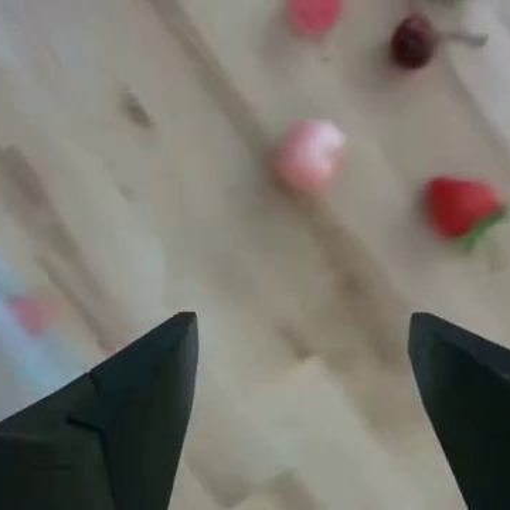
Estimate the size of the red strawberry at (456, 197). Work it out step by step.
True size ≈ 3.8 cm
Edge pixels: (439, 177), (484, 232)
Size in pixels = √((484 - 439)² + (232 - 177)²) = 71 px
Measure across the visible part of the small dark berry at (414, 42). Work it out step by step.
True size ≈ 2.2 cm
Edge pixels: (396, 30), (432, 54)
Size in pixels = √((432 - 396)² + (54 - 30)²) = 43 px
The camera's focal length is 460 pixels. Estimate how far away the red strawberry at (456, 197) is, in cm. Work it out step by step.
Distance from the camera = focal length · true size / size in pixels = 460 · 3.8 / 71 = 24.6 cm
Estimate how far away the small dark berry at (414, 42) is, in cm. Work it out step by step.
Distance from the camera = focal length · true size / size in pixels = 460 · 2.2 / 43 = 23.5 cm
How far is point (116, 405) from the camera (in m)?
0.062
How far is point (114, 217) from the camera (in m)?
0.234
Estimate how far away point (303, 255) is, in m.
0.239
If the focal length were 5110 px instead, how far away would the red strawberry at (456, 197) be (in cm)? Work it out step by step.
Distance from the camera = focal length · true size / size in pixels = 5110 · 3.8 / 71 = 273.5 cm
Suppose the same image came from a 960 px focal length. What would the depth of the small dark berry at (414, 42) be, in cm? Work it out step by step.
Distance from the camera = focal length · true size / size in pixels = 960 · 2.2 / 43 = 49.1 cm
